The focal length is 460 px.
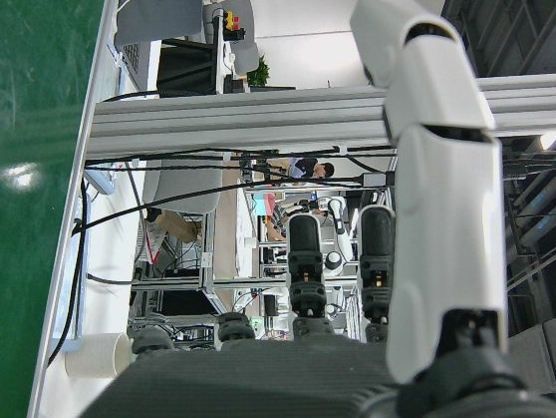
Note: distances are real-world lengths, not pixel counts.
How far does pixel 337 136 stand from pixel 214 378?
43.6 centimetres

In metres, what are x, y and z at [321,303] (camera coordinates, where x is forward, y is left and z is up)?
(0.209, -0.020, -0.043)

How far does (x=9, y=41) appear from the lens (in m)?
0.24

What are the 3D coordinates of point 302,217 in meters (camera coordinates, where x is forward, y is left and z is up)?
(0.236, -0.012, -0.005)

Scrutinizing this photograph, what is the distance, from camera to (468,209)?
76mm

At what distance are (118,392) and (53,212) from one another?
0.796ft

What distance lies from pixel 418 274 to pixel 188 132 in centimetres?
45.6

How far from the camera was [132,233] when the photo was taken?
1.23 metres

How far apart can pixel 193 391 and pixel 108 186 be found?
824 mm

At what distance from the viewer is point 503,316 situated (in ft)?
0.24

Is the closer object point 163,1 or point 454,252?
point 454,252

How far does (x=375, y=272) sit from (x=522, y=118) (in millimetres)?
373

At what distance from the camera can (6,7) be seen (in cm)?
24.0

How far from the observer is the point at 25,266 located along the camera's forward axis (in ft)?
0.85

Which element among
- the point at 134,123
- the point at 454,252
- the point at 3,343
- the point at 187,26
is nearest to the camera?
the point at 454,252

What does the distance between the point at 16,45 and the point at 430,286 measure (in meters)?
0.26

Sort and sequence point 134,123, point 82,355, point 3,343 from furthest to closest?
1. point 82,355
2. point 134,123
3. point 3,343

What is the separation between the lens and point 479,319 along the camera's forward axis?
7.4cm

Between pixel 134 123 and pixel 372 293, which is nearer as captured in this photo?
pixel 372 293

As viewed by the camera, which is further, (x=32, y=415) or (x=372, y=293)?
(x=32, y=415)

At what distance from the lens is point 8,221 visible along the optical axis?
0.795 ft

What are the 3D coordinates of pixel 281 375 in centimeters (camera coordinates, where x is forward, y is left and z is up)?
(9.0, -0.1, -3.2)

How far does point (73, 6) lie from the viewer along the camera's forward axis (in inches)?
12.90
